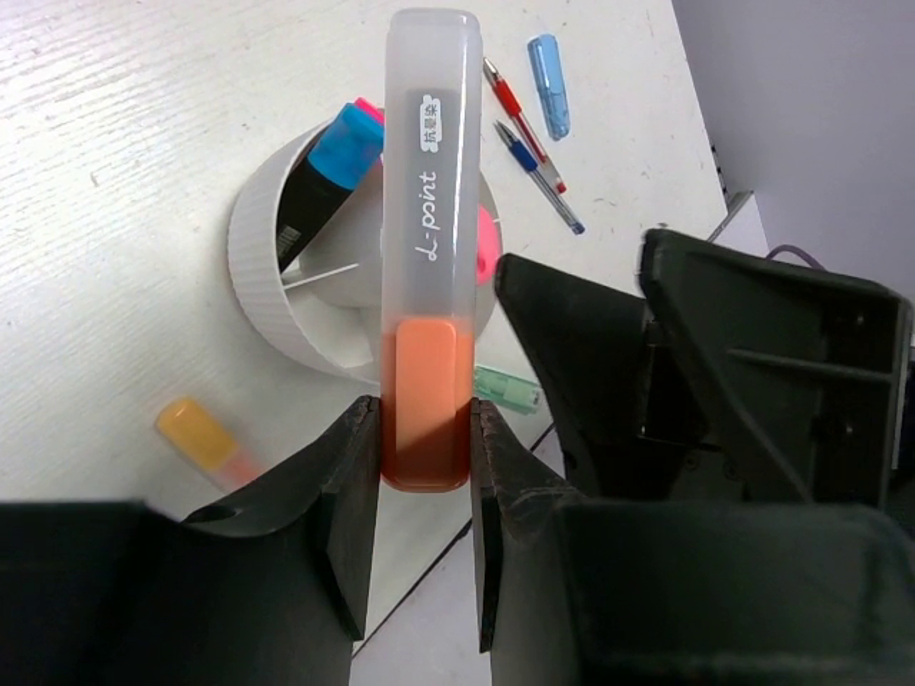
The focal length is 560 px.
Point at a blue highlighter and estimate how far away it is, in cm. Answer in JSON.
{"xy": [551, 85], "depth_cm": 48.6}
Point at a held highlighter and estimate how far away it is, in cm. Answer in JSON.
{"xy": [431, 286], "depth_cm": 13.6}
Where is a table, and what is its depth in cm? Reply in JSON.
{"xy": [116, 129], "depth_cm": 29.6}
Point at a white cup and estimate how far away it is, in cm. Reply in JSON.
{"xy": [255, 236], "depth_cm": 27.4}
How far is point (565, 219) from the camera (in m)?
0.524
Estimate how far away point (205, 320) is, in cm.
33.1
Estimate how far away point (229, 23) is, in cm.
32.8
